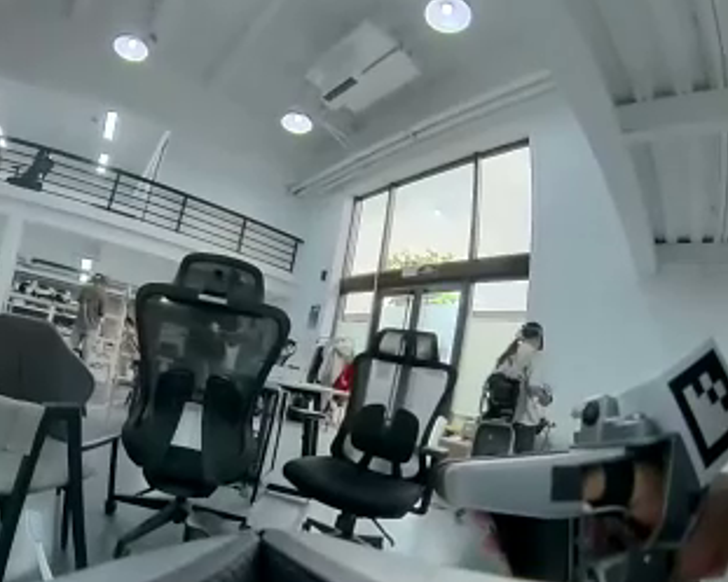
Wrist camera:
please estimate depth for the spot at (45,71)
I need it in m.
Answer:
About 3.88 meters.
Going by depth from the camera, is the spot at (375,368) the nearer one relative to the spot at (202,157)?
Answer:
Yes.
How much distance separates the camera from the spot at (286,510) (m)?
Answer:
The depth is 1.78 meters.
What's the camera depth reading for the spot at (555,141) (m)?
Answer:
Close to 4.25 meters.
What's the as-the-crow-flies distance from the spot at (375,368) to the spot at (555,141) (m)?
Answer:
Straight line: 4.02 meters.
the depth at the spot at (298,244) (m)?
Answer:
That's 6.96 meters.
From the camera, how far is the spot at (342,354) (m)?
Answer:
That's 5.62 meters.
